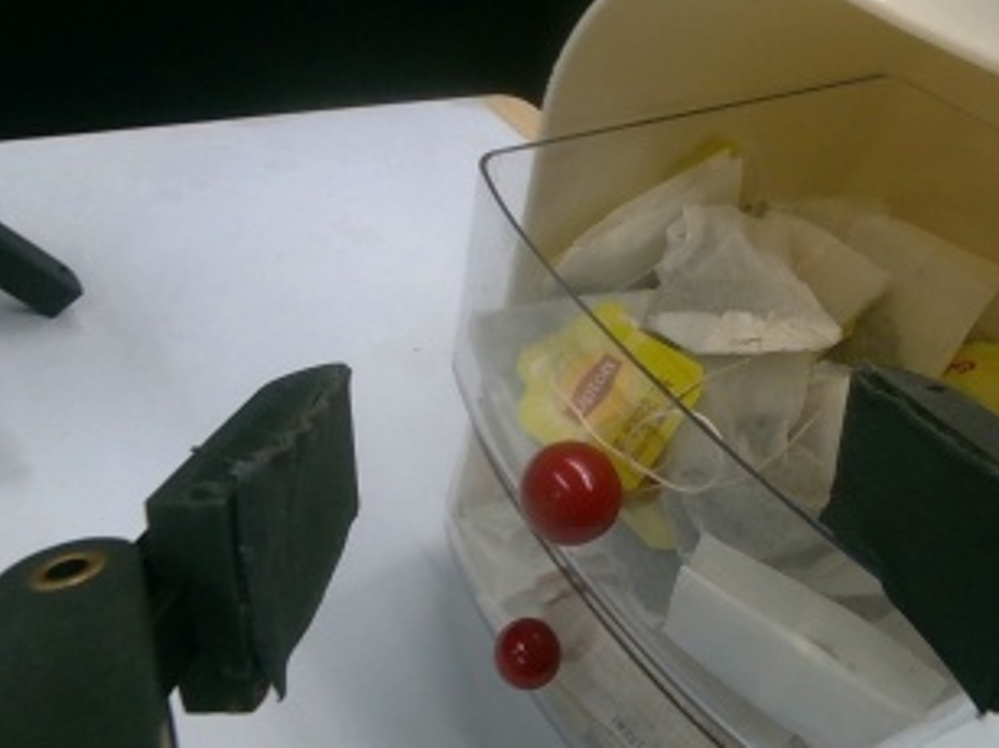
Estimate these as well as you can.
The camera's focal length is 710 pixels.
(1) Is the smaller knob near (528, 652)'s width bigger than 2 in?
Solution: Nope
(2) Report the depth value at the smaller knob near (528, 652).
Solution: 17.7 cm or so.
